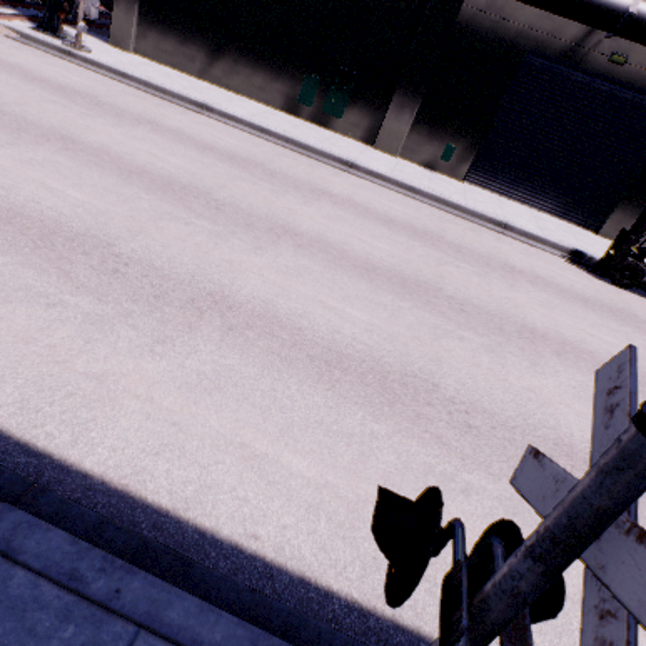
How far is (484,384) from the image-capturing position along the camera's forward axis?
7.99 meters

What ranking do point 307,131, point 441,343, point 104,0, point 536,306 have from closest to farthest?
point 441,343
point 536,306
point 307,131
point 104,0

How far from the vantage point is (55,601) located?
9.64ft

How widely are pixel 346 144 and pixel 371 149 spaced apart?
4.08 ft

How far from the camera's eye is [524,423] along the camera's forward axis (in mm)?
7451

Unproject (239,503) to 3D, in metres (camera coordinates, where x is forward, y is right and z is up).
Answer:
(4.44, -0.73, -1.55)

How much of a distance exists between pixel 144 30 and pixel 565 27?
14.6 metres

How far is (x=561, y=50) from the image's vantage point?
60.5 ft

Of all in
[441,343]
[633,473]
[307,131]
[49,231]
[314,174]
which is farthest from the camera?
[307,131]

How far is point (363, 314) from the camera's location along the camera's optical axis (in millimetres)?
8552

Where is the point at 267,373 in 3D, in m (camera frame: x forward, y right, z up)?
(6.24, -0.68, -0.61)

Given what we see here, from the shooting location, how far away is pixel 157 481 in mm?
4301

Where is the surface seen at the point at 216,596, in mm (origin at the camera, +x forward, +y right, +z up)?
(3573, -757, -1925)

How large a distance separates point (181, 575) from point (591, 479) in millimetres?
3230

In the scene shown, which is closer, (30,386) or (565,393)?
(30,386)

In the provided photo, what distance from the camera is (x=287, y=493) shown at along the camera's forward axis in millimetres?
4752

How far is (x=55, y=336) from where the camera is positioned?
212 inches

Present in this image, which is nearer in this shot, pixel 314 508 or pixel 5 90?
pixel 314 508

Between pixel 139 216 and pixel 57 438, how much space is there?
5305 mm

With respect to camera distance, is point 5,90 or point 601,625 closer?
point 601,625

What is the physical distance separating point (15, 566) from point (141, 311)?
3749 millimetres

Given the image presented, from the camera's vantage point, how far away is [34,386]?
4669mm

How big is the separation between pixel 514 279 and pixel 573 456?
667 cm
